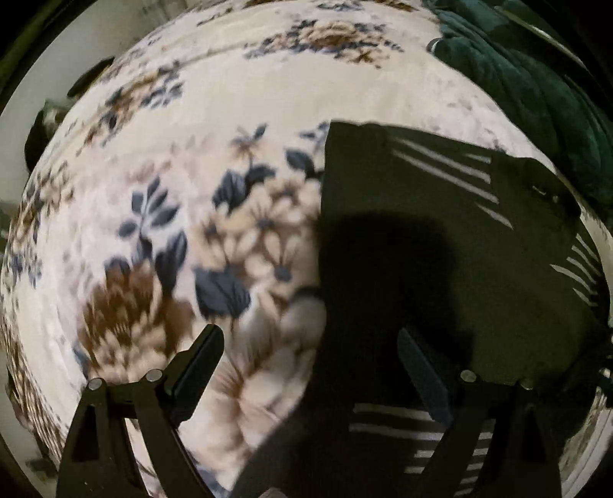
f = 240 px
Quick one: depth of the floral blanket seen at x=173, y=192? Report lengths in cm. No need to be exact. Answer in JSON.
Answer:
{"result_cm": 18}
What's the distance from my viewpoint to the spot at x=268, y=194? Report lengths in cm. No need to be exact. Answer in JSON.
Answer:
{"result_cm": 18}
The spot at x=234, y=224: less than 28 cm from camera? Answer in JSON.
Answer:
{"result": true}
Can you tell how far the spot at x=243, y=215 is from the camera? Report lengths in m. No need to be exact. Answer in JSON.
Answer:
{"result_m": 0.17}
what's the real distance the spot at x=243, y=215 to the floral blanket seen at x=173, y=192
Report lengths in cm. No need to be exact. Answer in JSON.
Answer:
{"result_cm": 8}
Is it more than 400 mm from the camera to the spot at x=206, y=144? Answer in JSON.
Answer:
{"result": false}
